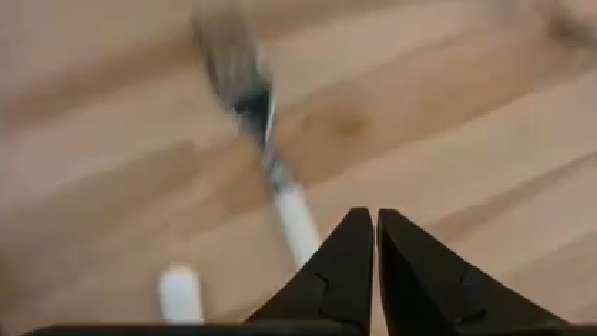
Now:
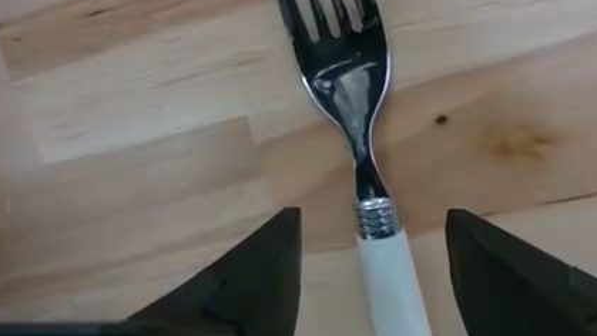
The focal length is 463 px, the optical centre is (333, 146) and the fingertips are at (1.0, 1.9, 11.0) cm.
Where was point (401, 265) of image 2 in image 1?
[300, 208]
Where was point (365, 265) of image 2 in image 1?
[279, 213]
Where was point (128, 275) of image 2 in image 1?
[116, 261]
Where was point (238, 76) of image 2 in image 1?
[180, 114]
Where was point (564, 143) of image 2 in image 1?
[373, 123]
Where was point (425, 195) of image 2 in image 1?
[304, 166]
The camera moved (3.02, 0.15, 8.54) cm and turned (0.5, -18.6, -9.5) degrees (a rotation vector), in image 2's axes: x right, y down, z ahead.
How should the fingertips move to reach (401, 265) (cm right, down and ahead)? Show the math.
Match in image 1: (300, 208)
Lens distortion: small
With the camera's turn undone = (300, 208) rotated by (-0.5, 18.6, 9.5) degrees = (442, 220)
Disparity in y = 220 - 265 = -45 px
Pixels from centre = 220 - 146 = 74 px
Depth = (focal length * move down - pixels from centre * move ahead) / disparity = (463 * 0.15 - 74 * 8.54) / (-45) = (69.45 - 631.96) / (-45) = -562.51 / (-45) = 12.5 cm
Right of the camera = (x - centre x) * depth / focal length = (401 - 333) * 12.5 / 463 = 1.8 cm
Down from the camera = (y - centre y) * depth / focal length = (265 - 146) * 12.5 / 463 = 3.2 cm
From the fingertips = (right, down, depth) - fingertips = (1.8, 3.2, 12.5) - (1.0, 1.9, 11.0) = (0.8, 1.3, 1.5) cm
Between the fingers? maybe
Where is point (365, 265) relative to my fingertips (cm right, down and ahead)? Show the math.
Match in image 1: (279, 213)
Lens distortion: small
With the camera's turn undone = (279, 213) rotated by (-0.5, 18.6, 9.5) degrees = (419, 221)
Disparity in x = 419 - 365 = 54 px
Pixels from centre = 419 - 333 = 86 px
Depth = (focal length * move right - pixels from centre * move ahead) / disparity = (463 * 3.02 - 86 * 8.54) / 54 = (1398.26 - 734.44) / 54 = 663.82 / 54 = 12.3 cm
Right of the camera = (x - centre x) * depth / focal length = (365 - 333) * 12.3 / 463 = 0.9 cm
Down from the camera = (y - centre y) * depth / focal length = (265 - 146) * 12.3 / 463 = 3.2 cm
From the fingertips = (right, down, depth) - fingertips = (0.9, 3.2, 12.3) - (1.0, 1.9, 11.0) = (-0.1, 1.3, 1.3) cm
Between the fingers? maybe
